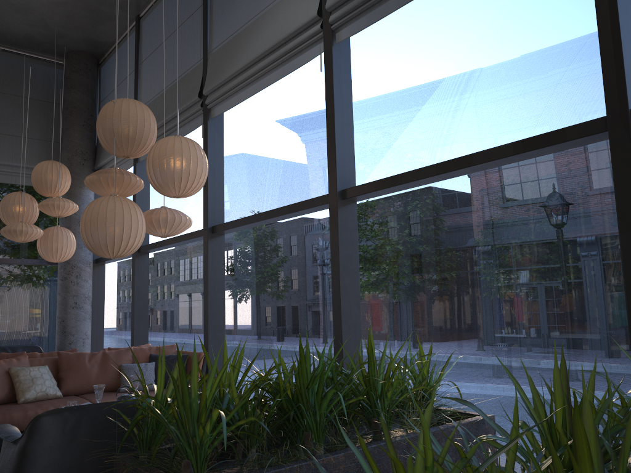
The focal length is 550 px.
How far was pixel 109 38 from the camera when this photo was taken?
8.41 metres

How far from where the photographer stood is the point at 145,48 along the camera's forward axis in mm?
7514

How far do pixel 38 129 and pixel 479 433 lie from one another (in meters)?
8.35

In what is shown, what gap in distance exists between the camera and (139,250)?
7316 mm

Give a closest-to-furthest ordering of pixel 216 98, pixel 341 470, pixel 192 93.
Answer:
pixel 341 470 → pixel 216 98 → pixel 192 93

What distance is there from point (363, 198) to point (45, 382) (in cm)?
331

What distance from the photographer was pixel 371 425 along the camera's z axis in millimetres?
2976

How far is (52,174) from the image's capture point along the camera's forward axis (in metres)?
6.89

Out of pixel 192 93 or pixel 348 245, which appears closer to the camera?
pixel 348 245

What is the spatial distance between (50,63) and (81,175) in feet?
6.75

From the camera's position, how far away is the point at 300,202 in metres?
4.57

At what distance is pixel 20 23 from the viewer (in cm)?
791

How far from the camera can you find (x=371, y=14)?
157 inches

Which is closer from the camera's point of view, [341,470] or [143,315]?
[341,470]

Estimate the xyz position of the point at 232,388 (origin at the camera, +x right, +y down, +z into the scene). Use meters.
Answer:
(-0.35, 0.64, 2.30)

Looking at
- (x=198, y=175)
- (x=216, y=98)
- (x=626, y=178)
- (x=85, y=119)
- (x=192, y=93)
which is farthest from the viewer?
(x=85, y=119)

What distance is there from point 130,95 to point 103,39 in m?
1.32

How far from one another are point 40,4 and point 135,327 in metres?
4.58

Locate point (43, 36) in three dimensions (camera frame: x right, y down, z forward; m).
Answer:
(-4.12, -3.04, 8.27)

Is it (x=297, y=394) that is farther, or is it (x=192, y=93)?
(x=192, y=93)

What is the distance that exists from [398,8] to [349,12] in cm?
49

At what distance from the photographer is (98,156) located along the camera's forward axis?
8769mm

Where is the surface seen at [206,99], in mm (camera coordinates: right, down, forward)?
(-1171, -1477, 5886)
